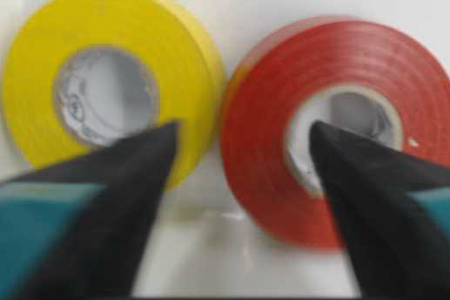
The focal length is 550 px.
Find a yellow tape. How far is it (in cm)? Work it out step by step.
Location: (114, 18)
Opposite edges: (2, 67), (220, 98)
Size in pixels = sqrt((220 - 2)^2 + (98 - 67)^2) = 220 px
Physical size: about 7.4 cm
Distance = focal length * physical size / size in pixels = 550 * 7.4 / 220 = 18.5 cm
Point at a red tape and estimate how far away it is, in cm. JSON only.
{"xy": [270, 105], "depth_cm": 16.9}
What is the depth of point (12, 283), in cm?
8.9
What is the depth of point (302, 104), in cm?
16.8
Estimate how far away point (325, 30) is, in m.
0.17
